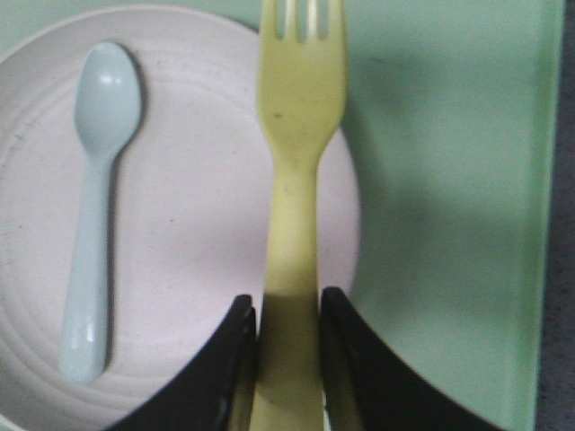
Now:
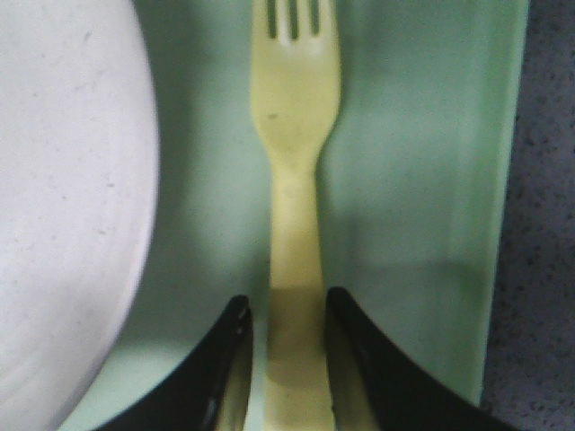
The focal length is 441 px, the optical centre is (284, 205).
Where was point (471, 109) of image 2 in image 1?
[523, 197]
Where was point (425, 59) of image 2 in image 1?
[493, 169]
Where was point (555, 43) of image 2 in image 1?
[571, 157]
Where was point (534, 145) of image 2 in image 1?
[564, 217]
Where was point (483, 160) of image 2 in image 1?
[534, 227]
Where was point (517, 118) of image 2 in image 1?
[551, 201]
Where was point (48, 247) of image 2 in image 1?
hidden
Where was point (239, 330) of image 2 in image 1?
on the gripper
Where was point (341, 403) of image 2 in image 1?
on the gripper
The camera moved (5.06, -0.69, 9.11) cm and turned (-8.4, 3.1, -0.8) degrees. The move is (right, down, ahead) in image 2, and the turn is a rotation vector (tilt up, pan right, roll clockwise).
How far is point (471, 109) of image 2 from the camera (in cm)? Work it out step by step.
Same point in image 1: (523, 197)
Lens distortion: small
Without the rotation = (523, 197) rotated by (8.4, -3.1, 0.8) degrees = (496, 136)
Parallax in y = 136 − 109 = 27 px
Pixels from centre = 136 − 205 = -69 px
Depth = (focal length × move down − pixels from centre × move ahead) ÷ parallax = (441 × (-0.69) − (-69) × 9.11) ÷ 27 = (-304.29 − (-628.59)) ÷ 27 = 324.3 ÷ 27 = 12.0 cm
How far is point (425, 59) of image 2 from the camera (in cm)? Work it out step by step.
Same point in image 1: (493, 169)
Lens distortion: small
Without the rotation = (493, 169) rotated by (8.4, -3.1, 0.8) degrees = (470, 107)
Parallax in y = 107 − 59 = 48 px
Pixels from centre = 107 − 205 = -98 px
Depth = (focal length × move down − pixels from centre × move ahead) ÷ parallax = (441 × (-0.69) − (-98) × 9.11) ÷ 48 = (-304.29 − (-892.78)) ÷ 48 = 588.49 ÷ 48 = 12.3 cm
